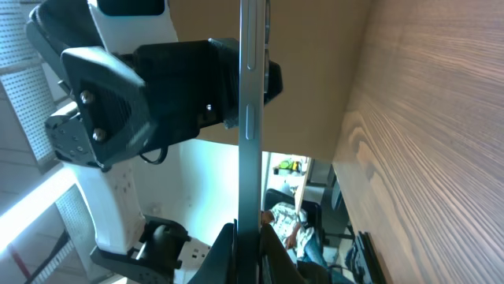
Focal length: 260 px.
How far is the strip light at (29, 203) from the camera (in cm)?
180.8
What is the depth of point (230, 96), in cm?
18.4
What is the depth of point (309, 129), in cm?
87.5
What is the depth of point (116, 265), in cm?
37.8
